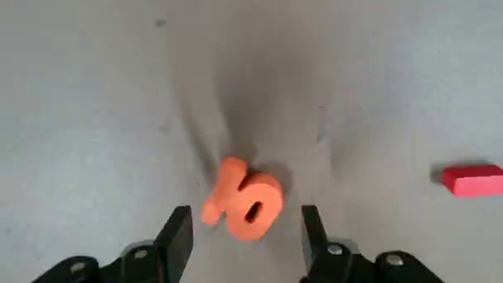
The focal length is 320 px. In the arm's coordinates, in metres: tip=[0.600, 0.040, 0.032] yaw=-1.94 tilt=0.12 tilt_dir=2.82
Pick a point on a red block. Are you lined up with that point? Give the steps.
Red block: pixel (479, 181)
Going straight down, the gripper lands at: (250, 202)
Gap right in the image ≈ 0.123 m
Gap up in the image ≈ 0.009 m
Image right, in the arm's axes = (cos(yaw), sin(yaw)) = (cos(-1.94), sin(-1.94)) = (-0.361, -0.933)
Image up, in the arm's axes = (-sin(yaw), cos(yaw)) = (0.933, -0.361)
Move = gap right × image right + gap up × image up = 0.123 × (-0.361, -0.933) + 0.009 × (0.933, -0.361) = (-0.036, -0.118) m
Target = tip + move = (0.600, 0.040) + (-0.036, -0.118) = (0.564, -0.078) m
Length of the move = √((-0.036)² + (-0.118)²) = 0.123 m
Lined up (within 0.02 m)? 0.123 ≥ 0.02, so no
